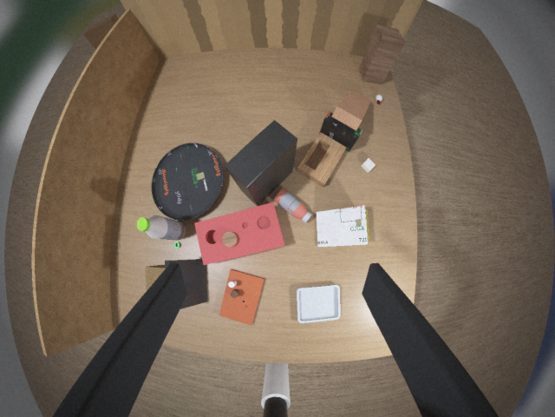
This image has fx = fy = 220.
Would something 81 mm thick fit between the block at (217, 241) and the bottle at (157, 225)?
No.

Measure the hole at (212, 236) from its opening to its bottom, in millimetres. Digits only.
30

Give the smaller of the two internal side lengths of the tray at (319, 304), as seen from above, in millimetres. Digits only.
89

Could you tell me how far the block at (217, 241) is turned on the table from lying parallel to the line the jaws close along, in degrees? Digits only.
15

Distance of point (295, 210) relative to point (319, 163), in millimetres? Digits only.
152

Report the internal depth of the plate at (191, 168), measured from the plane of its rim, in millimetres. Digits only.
22

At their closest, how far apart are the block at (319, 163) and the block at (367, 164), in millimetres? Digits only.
68

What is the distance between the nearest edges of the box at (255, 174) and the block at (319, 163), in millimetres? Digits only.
13

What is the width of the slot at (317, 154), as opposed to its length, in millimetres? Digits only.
36

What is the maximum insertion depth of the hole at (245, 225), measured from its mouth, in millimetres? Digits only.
6

